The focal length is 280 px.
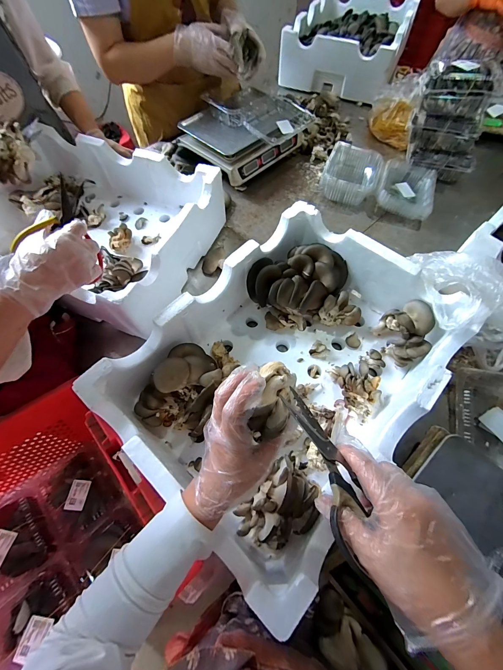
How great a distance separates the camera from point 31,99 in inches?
30.54

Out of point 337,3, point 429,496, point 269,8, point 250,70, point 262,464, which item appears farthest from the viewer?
point 269,8

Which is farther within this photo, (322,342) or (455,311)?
(322,342)

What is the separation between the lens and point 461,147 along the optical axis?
33.16 inches

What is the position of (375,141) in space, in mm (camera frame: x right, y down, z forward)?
(471, -739, 1057)

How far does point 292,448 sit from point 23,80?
1.147 metres

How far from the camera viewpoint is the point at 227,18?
32.52 inches

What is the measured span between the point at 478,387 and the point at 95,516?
0.909 m

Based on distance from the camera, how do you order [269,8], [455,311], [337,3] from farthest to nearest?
[269,8] → [337,3] → [455,311]

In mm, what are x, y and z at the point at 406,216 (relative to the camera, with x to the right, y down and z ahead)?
(466, -358, 834)

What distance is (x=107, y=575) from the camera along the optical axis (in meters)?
0.302

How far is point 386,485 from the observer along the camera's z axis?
24.4cm

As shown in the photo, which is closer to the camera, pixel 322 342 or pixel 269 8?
pixel 322 342

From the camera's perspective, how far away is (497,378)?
587 millimetres

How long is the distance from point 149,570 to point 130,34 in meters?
1.271

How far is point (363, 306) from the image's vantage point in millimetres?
668

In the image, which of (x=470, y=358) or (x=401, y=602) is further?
(x=470, y=358)

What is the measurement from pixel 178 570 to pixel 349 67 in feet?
5.332

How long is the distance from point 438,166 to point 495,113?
0.357 metres

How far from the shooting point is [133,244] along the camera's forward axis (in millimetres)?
758

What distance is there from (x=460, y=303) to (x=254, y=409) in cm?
45.2

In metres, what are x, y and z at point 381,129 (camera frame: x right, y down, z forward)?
(0.477, -0.756, 1.018)

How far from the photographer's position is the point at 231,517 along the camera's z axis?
425 mm
